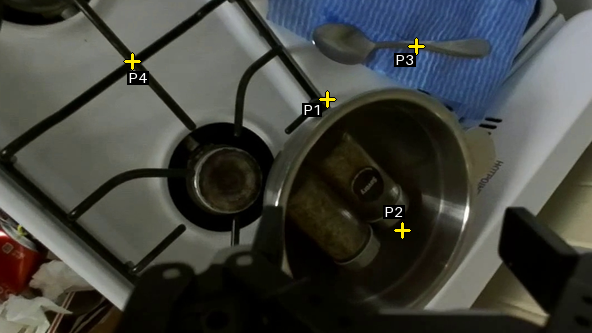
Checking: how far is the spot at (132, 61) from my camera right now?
308 mm

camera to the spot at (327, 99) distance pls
397 mm

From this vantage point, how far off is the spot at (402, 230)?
348 mm

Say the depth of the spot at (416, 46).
404 mm

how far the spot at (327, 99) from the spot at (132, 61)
176 mm

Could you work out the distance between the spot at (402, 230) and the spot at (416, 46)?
187 mm

